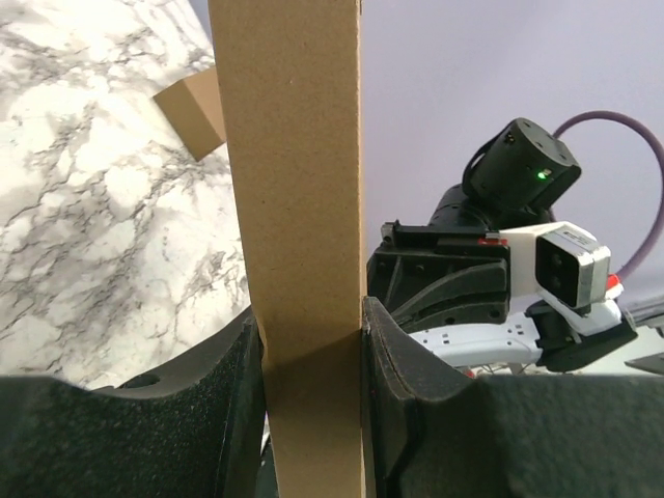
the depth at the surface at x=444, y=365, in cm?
8.4
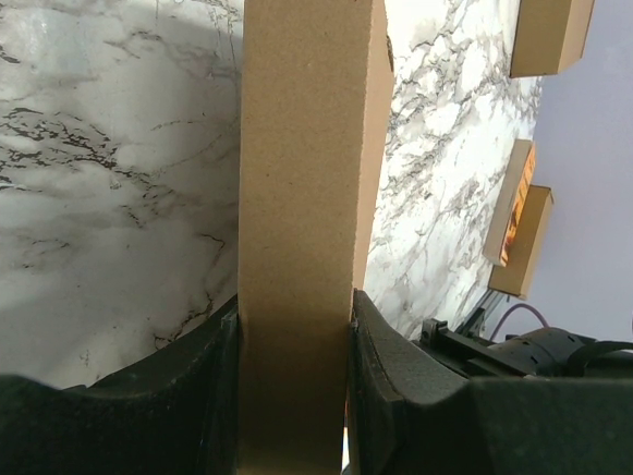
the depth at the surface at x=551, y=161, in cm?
74.9
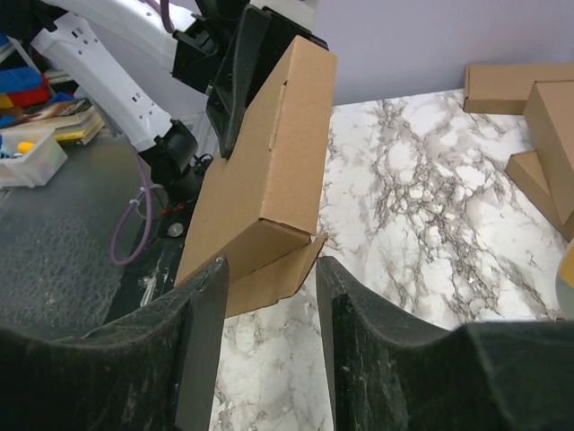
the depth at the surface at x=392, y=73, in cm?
77.7
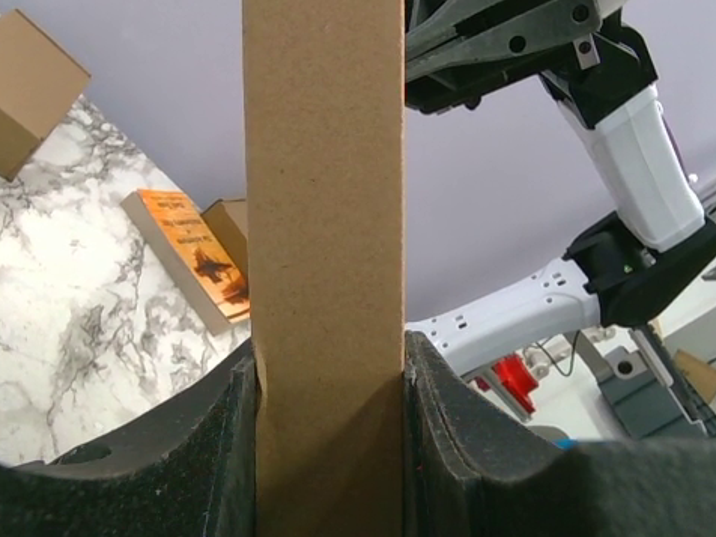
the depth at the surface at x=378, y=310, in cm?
11.1
